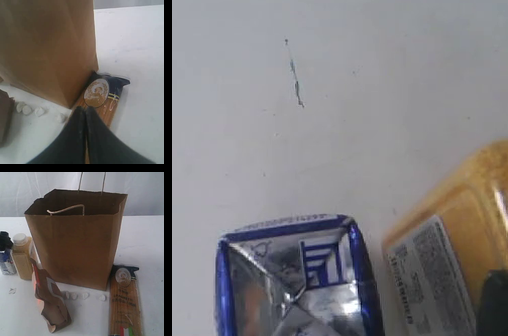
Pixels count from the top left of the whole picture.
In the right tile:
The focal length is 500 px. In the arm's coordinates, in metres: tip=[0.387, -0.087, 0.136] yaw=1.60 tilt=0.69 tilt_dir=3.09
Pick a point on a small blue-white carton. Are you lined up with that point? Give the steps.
Small blue-white carton: at (298, 303)
Spot straight below the gripper: (296, 313)
Error right in the image ≈ 0.001 m
Error up in the image ≈ 0.003 m
Image right, in the arm's axes = (cos(yaw), sin(yaw)) = (cos(1.60), sin(1.60)) = (-0.029, 1.000)
Image up, in the arm's axes = (-sin(yaw), cos(yaw)) = (-1.000, -0.029)
Move = error right · image right + error up · image up = 0.001 · (-0.029, 1.000) + 0.003 · (-1.000, -0.029) = (-0.003, 0.001) m
Goal = tip + move = (0.387, -0.087) + (-0.003, 0.001) = (0.384, -0.086) m
Length of the move = √((-0.003)² + 0.001²) = 0.003 m
Lined up (within 0.02 m)? 0.003 < 0.02, so yes
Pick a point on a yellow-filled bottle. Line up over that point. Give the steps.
Yellow-filled bottle: at (480, 258)
Spot straight below the gripper: (296, 313)
Error right in the image ≈ 0.045 m
Error up in the image ≈ 0.013 m
Image right, in the arm's axes = (cos(yaw), sin(yaw)) = (cos(1.60), sin(1.60)) = (-0.029, 1.000)
Image up, in the arm's axes = (-sin(yaw), cos(yaw)) = (-1.000, -0.029)
Move = error right · image right + error up · image up = 0.045 · (-0.029, 1.000) + 0.013 · (-1.000, -0.029) = (-0.014, 0.045) m
Goal = tip + move = (0.387, -0.087) + (-0.014, 0.045) = (0.373, -0.042) m
Length of the move = √((-0.014)² + 0.045²) = 0.047 m
Lined up before moving (within 0.02 m)? 0.047 ≥ 0.02, so no
